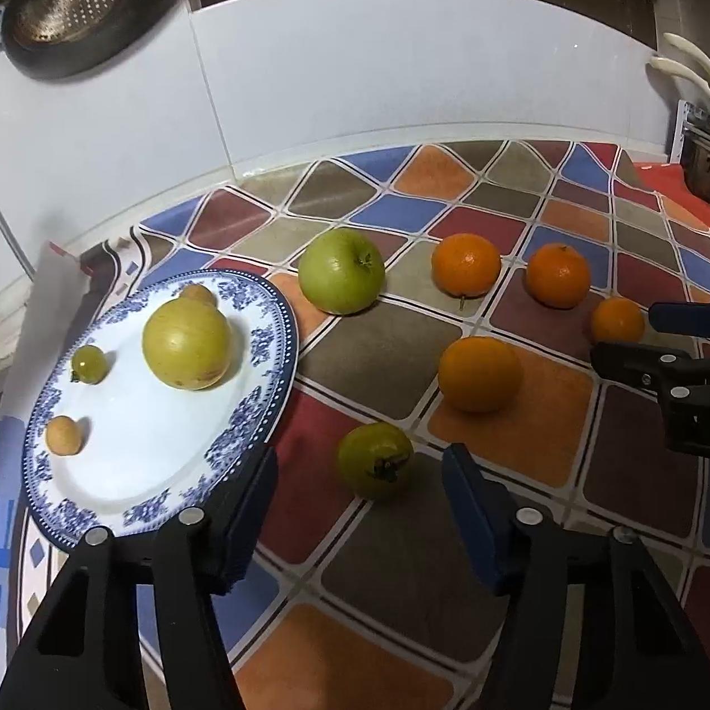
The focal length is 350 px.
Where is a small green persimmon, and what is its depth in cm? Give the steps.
Pixel: (374, 459)
Edges: (342, 479), (409, 440)
Apparent span = √((409 − 342)² + (479 − 440)²) = 78 px
Physical span ≈ 2.8 cm
Depth = focal length × physical span / apparent span = 350 × 2.8 / 78 = 12.6 cm
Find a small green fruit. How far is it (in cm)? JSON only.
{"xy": [89, 363], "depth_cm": 18.5}
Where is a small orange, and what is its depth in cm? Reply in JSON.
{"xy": [617, 319], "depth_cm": 14.2}
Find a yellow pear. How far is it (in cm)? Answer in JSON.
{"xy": [187, 344], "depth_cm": 15.3}
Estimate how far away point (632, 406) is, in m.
0.13
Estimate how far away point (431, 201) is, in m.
0.30
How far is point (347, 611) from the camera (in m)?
0.10
